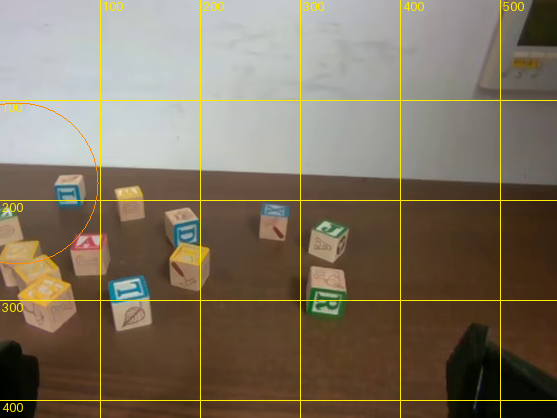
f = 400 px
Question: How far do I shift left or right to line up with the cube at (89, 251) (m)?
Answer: 0.129 meters left

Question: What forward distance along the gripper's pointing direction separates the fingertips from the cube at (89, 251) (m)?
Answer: 0.263 meters

